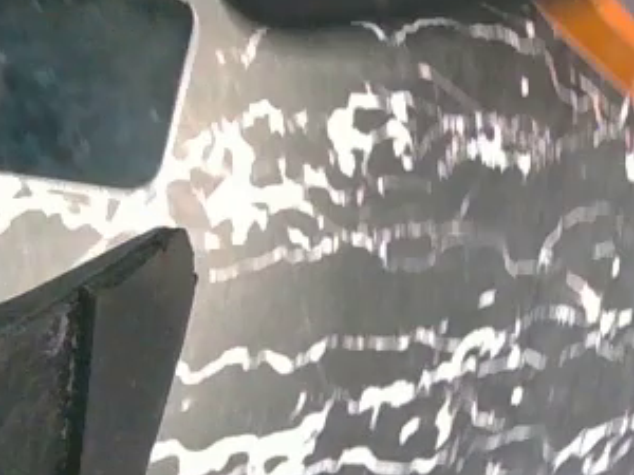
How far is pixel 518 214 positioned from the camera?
0.434 metres

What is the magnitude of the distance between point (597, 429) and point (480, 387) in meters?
0.101

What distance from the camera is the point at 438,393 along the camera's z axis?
43.0 centimetres

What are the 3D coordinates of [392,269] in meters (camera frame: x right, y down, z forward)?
(0.033, 0.013, 0.399)

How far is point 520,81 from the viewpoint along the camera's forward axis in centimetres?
41.8

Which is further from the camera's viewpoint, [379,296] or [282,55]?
[379,296]

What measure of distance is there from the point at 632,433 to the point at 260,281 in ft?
0.898

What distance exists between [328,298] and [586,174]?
6.29 inches

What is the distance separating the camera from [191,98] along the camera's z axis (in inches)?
13.19

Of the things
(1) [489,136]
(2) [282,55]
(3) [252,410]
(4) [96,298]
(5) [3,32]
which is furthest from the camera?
(1) [489,136]

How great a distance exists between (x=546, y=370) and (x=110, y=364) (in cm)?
37.6

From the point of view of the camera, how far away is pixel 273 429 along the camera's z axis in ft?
1.261

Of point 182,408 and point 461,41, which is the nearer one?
point 182,408

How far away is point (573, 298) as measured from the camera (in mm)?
468

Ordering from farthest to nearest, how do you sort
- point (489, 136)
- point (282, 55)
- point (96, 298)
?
1. point (489, 136)
2. point (282, 55)
3. point (96, 298)

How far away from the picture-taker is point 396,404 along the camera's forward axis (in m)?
0.417

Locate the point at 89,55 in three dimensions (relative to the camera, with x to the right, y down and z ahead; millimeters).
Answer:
(-71, -59, 309)

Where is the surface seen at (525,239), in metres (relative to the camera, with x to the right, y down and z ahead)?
(0.102, 0.001, 0.440)

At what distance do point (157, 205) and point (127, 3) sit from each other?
0.071m

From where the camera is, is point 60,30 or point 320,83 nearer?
point 60,30

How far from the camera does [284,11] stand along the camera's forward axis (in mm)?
170

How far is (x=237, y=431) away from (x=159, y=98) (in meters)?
0.134

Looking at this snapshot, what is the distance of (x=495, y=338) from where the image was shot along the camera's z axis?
442 millimetres
